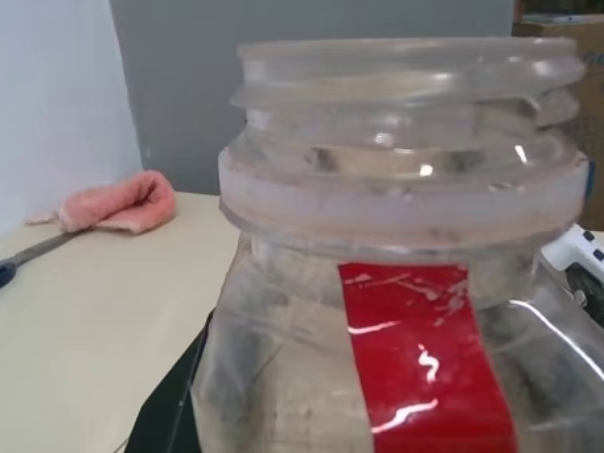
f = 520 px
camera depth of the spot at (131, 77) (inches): 31
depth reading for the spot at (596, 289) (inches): 9
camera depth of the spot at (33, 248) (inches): 22
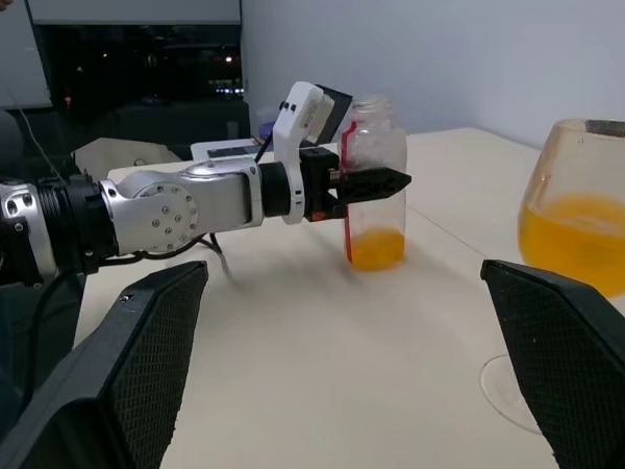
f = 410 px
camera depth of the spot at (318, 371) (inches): 11
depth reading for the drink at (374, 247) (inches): 15
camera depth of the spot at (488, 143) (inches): 30
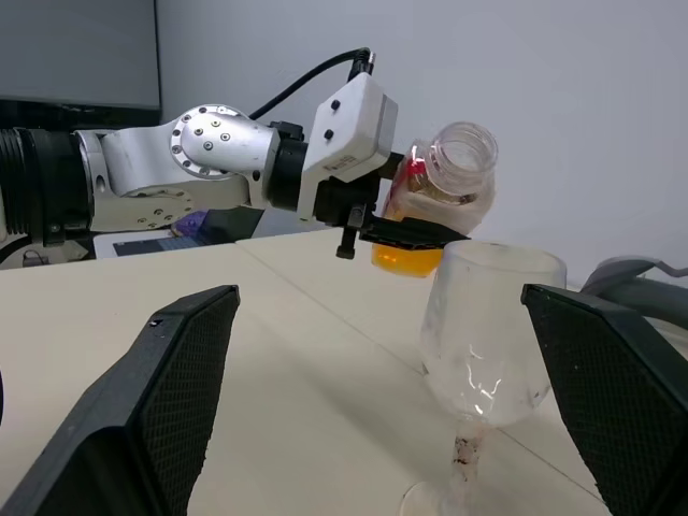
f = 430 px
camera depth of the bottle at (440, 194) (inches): 9
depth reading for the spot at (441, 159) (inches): 9
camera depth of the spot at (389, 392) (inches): 15
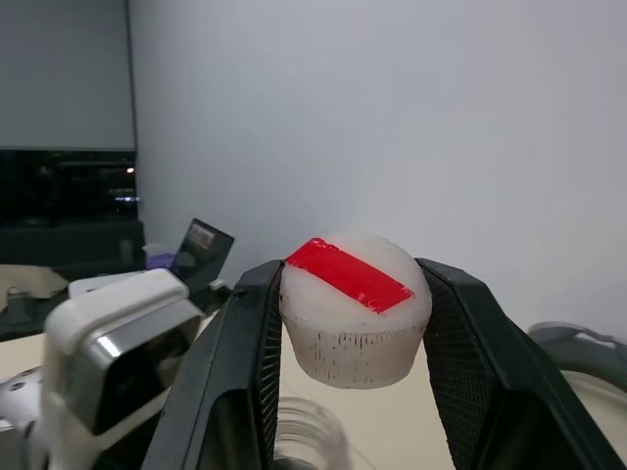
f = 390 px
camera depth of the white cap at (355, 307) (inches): 3
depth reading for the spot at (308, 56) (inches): 32
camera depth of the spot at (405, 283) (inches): 3
